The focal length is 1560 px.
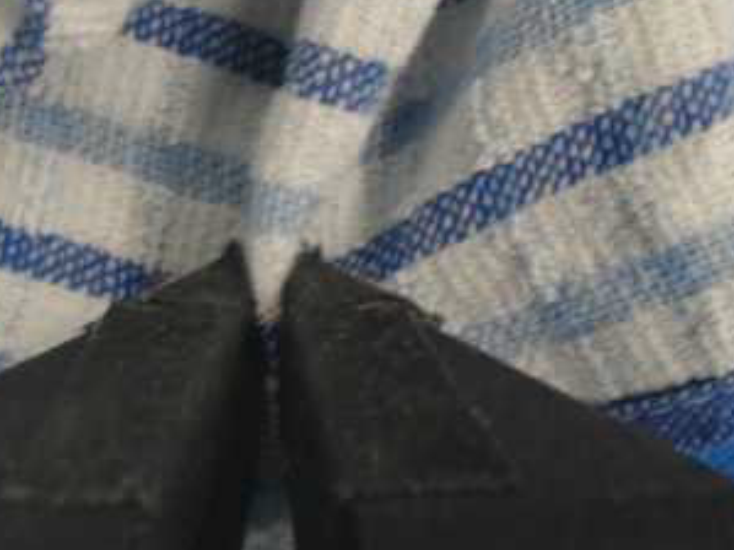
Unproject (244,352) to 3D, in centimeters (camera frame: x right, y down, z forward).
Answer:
(-1.0, 0.7, 13.3)

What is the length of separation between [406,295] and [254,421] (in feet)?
0.060

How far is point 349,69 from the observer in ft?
0.447

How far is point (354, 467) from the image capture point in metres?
0.093

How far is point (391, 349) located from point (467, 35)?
0.040 meters

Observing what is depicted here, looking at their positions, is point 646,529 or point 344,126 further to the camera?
point 344,126

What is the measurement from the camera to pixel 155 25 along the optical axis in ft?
0.498

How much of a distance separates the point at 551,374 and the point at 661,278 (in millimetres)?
14

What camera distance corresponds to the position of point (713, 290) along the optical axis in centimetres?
13.9

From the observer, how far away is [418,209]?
0.145 metres

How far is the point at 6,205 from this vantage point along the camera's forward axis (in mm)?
154

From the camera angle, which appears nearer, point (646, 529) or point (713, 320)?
point (646, 529)

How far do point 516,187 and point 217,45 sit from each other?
0.110ft

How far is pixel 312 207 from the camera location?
0.454 ft

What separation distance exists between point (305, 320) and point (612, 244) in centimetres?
3.1

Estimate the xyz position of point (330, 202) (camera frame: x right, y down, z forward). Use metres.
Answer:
(-0.003, -0.007, 0.147)

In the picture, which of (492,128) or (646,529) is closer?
(646,529)

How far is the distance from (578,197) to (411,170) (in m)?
0.016

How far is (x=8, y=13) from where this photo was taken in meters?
0.137

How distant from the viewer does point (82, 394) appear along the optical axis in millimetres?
107

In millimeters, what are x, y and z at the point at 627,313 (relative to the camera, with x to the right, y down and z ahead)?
(23, 3, 142)
